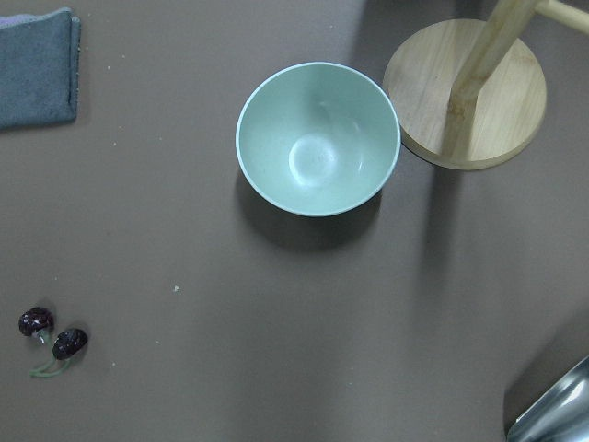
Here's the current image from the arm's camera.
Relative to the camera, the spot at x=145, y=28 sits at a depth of 443 millimeters.
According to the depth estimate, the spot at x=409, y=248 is 377 millimeters from the camera.
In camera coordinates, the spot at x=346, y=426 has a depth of 350 millimeters.
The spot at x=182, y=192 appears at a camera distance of 402 millimeters.
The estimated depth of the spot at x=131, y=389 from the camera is 368 millimeters.
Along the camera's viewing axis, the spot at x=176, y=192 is 403 millimeters out.
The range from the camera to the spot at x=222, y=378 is 365 millimeters.
